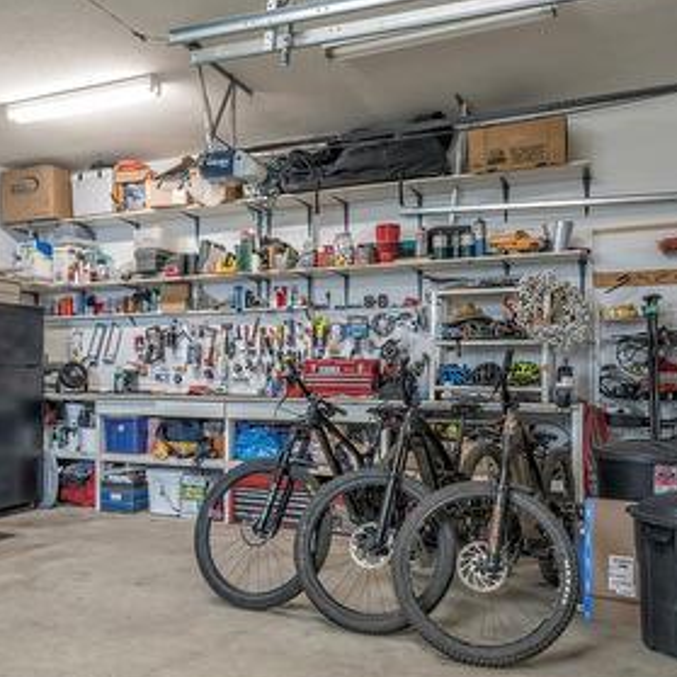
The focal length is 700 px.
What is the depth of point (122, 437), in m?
5.61
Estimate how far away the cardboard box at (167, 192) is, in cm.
566.0
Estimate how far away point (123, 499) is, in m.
5.57
